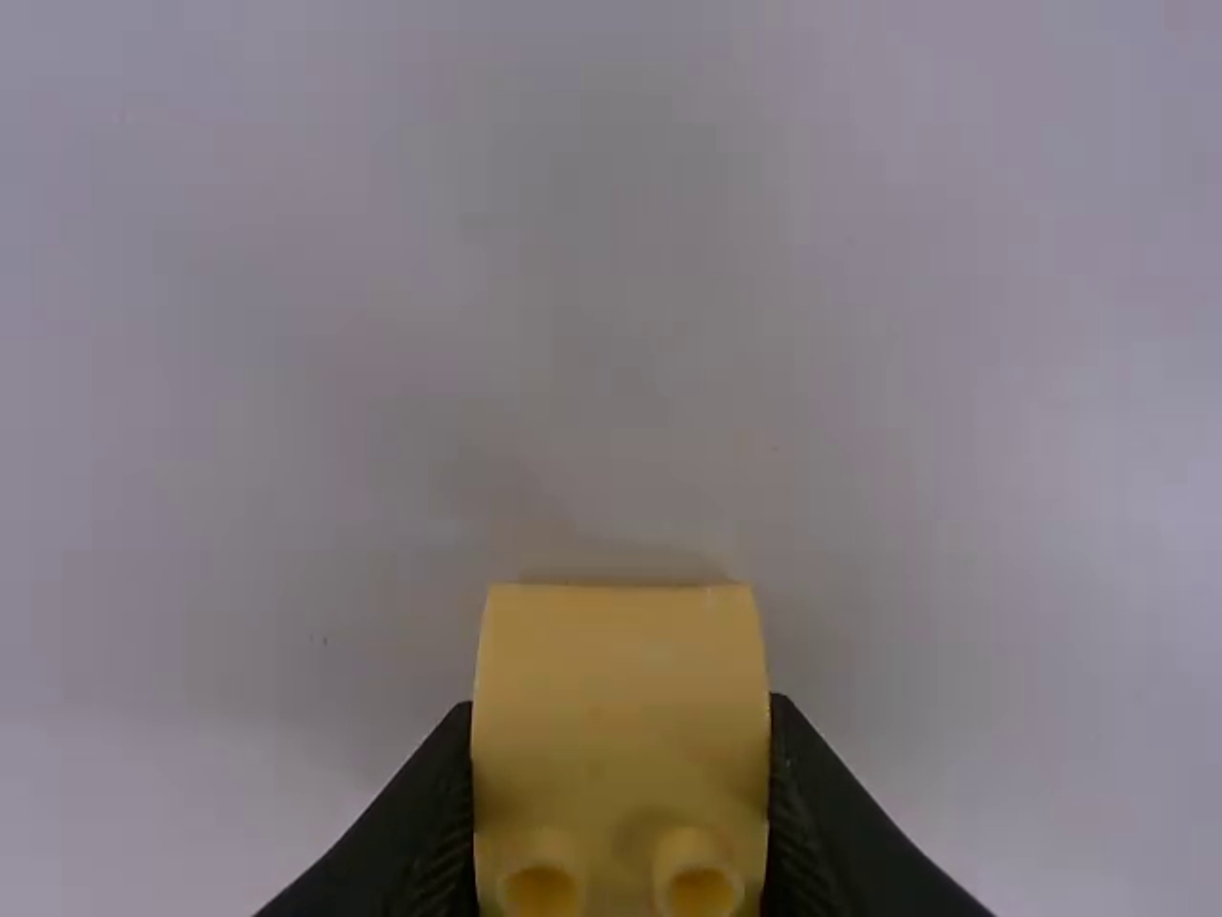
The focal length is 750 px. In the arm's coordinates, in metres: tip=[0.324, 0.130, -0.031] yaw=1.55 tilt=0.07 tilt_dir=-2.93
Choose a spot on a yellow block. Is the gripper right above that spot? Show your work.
Yellow block: at (621, 690)
Going straight down, the gripper lands at: (618, 741)
Gap right in the image ~ 0.001 m
Gap up in the image ~ 0.017 m
Image right, in the arm's axes = (cos(yaw), sin(yaw)) = (cos(1.55), sin(1.55)) = (0.021, 1.000)
Image up, in the arm's axes = (-sin(yaw), cos(yaw)) = (-1.000, 0.021)
Move = gap right * image right + gap up * image up = 0.001 * (0.021, 1.000) + 0.017 * (-1.000, 0.021) = (-0.017, 0.001) m
Goal = tip + move = (0.324, 0.130) + (-0.017, 0.001) = (0.307, 0.131) m
Distance to move = sqrt((-0.017)**2 + 0.001**2) = 0.017 m
Lined up (within 0.02 m)? 0.017 < 0.02, so yes
